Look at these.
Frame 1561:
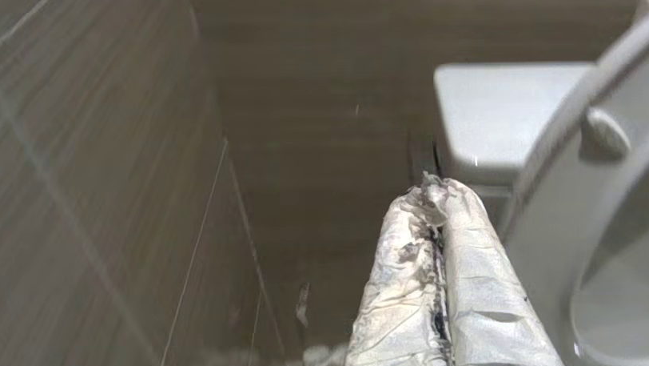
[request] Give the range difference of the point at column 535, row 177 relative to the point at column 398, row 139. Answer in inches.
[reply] Approximately -14.1 inches.
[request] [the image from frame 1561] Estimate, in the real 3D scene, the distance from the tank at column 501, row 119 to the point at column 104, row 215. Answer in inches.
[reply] Somewhere around 13.5 inches.
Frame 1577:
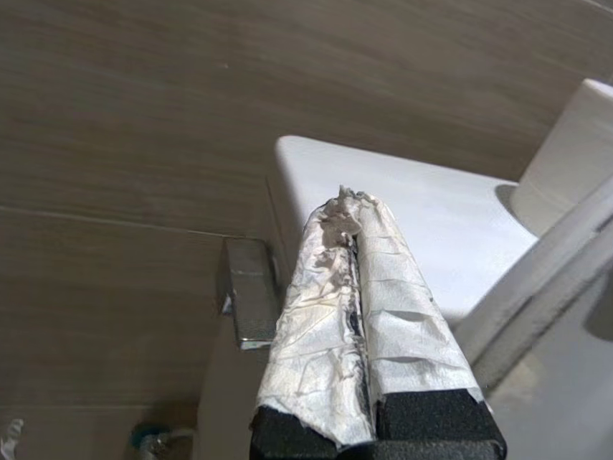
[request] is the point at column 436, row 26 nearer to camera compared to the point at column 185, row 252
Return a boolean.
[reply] True
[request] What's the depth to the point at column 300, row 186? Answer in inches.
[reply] The depth is 10.4 inches.
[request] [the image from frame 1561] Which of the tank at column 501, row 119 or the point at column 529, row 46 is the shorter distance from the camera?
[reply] That would be the tank at column 501, row 119.
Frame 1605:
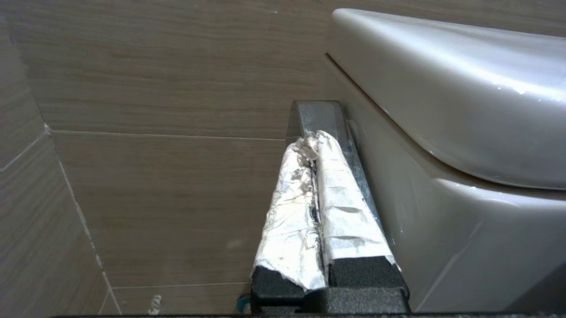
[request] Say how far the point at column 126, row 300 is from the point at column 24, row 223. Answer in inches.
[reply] I'd say 14.4 inches.
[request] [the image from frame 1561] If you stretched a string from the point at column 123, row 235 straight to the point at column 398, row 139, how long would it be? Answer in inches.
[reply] Close to 16.7 inches.
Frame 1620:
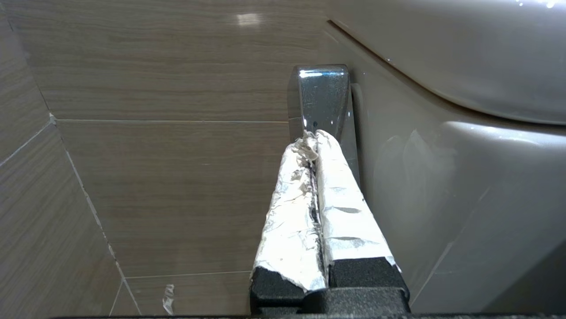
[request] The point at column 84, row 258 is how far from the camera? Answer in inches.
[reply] Its depth is about 20.5 inches.
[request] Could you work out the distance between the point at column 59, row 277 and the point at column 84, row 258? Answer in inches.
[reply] About 2.9 inches.
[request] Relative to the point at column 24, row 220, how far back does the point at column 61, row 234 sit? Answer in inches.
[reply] That's about 2.9 inches.
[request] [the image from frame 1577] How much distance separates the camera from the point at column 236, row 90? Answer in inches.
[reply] Its depth is about 16.5 inches.
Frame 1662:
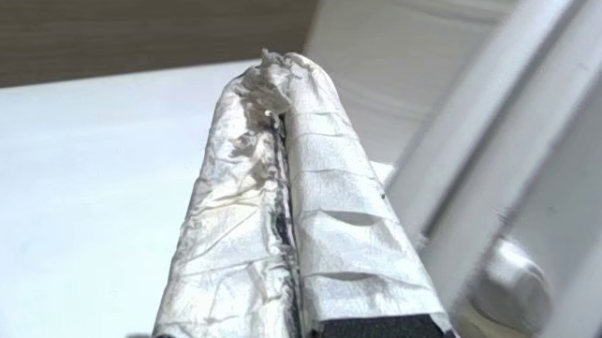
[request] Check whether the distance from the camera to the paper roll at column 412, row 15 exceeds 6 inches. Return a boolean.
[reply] True
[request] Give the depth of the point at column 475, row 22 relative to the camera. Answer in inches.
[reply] Somewhere near 10.1 inches.
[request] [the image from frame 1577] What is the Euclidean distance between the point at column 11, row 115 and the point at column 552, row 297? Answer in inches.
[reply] roughly 16.4 inches
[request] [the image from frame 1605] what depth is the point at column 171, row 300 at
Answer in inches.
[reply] It's about 26.0 inches away.
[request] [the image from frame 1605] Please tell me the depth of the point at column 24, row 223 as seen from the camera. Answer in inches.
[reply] I'd estimate 14.3 inches.
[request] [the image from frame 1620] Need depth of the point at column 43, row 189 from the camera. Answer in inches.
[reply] 16.1 inches.
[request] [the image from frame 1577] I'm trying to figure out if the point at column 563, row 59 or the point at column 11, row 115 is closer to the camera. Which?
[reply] It looks like the point at column 11, row 115 is nearer.
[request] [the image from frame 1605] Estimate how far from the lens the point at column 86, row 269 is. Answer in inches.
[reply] Around 20.4 inches.
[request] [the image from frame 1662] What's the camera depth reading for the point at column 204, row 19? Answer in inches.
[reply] Maybe 17.4 inches.
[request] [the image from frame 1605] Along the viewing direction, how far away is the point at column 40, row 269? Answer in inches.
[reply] Its depth is about 15.7 inches.
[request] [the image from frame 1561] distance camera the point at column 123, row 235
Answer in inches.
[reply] Estimated at 17.4 inches.
